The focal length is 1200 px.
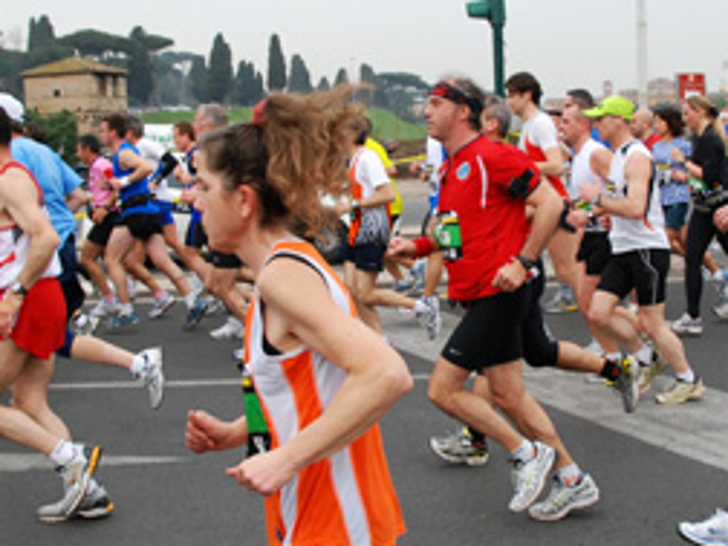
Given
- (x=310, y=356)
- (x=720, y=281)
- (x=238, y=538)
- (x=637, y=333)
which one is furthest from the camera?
(x=720, y=281)

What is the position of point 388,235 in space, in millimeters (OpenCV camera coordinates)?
(192, -287, 9093)

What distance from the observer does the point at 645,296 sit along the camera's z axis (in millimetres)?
7350

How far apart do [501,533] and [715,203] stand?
466cm

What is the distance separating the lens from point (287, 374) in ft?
8.40

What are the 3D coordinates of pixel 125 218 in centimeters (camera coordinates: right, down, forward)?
(-217, -51, 1114)

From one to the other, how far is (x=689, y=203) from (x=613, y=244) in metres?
3.03

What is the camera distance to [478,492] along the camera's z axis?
18.9 ft

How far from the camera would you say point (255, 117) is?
2.70 meters

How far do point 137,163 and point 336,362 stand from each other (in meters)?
8.77

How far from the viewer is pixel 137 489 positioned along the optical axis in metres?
6.03

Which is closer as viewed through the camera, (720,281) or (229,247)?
(229,247)

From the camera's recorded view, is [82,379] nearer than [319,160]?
No

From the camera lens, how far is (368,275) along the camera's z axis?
898cm

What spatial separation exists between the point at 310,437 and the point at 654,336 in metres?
5.21

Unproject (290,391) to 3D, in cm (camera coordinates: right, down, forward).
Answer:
(-15, 25, 256)

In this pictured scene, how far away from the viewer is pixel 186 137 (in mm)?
12731

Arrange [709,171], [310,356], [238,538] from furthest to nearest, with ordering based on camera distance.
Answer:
[709,171] → [238,538] → [310,356]

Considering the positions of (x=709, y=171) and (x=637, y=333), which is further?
(x=709, y=171)

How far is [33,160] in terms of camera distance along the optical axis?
267 inches

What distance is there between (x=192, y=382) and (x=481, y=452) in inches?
118

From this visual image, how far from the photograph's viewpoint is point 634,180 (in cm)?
691

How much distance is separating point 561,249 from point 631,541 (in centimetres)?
485
